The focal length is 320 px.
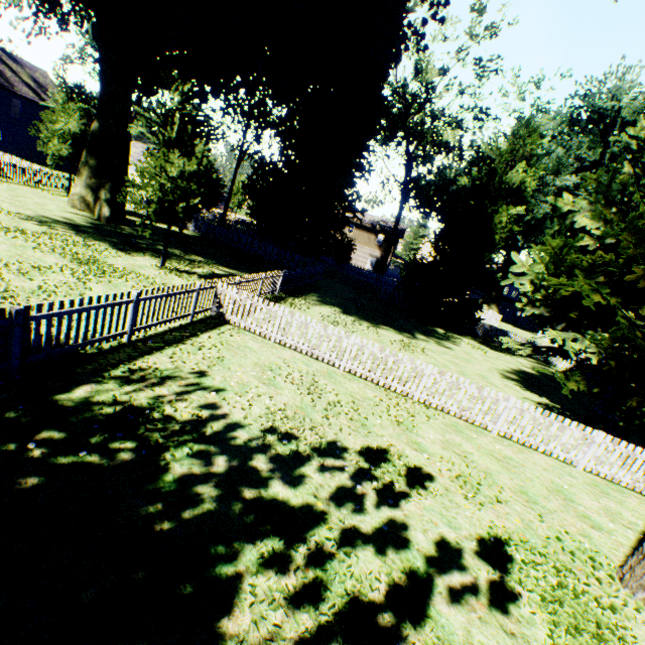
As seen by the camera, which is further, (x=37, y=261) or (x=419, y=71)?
(x=419, y=71)

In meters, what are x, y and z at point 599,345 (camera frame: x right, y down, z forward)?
(9.41, 0.77, 10.97)

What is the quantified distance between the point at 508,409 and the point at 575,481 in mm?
2341

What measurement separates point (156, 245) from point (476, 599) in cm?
2154

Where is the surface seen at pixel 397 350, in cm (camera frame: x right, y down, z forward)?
(349, 129, 1500)

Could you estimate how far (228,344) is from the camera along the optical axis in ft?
31.4

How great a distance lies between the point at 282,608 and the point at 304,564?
0.59 m

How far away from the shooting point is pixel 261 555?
13.3 feet

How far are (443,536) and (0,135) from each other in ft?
223

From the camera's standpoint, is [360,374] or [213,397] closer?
[213,397]

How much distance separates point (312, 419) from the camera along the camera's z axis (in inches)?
291

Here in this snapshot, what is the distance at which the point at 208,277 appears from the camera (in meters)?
16.1

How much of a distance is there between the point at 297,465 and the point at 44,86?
197 ft

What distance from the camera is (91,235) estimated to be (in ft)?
55.5

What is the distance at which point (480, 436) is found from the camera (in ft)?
30.7

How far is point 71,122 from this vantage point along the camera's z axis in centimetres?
2161

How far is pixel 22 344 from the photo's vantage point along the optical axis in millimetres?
5574

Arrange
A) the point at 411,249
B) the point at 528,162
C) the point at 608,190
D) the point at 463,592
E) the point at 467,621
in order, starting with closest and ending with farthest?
1. the point at 467,621
2. the point at 463,592
3. the point at 608,190
4. the point at 528,162
5. the point at 411,249

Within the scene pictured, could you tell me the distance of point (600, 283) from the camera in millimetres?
11789

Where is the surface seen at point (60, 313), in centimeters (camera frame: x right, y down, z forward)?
(-486, -16, 600)

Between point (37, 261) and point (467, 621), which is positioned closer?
point (467, 621)

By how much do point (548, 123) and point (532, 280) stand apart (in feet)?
122

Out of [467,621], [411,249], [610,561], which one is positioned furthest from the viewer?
[411,249]
